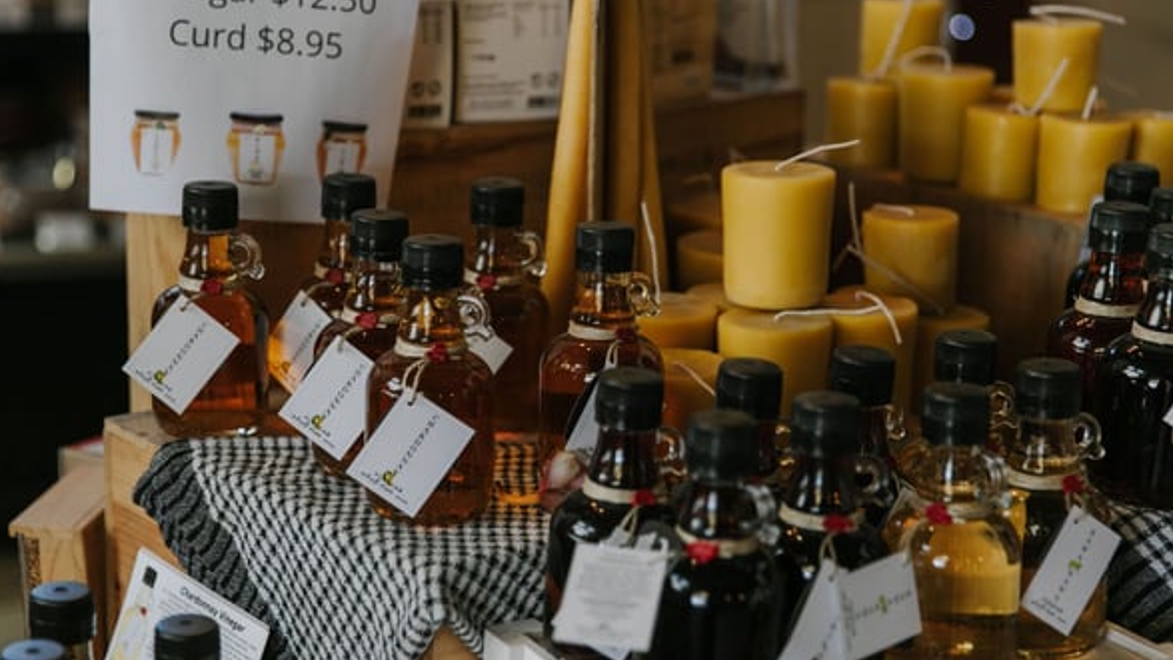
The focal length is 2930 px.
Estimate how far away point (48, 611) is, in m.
1.422
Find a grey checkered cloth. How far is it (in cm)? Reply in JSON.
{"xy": [338, 585], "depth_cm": 150.0}
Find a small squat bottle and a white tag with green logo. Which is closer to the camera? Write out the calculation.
Small squat bottle: pixel (714, 595), depth ≈ 129.9 cm
White tag with green logo: pixel (410, 453), depth ≈ 148.6 cm
Depths: 129.9 < 148.6
Answer: small squat bottle
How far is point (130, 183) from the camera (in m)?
1.728
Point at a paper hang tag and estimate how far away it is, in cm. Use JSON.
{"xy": [820, 639], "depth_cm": 134.4}
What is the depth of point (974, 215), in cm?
182.6
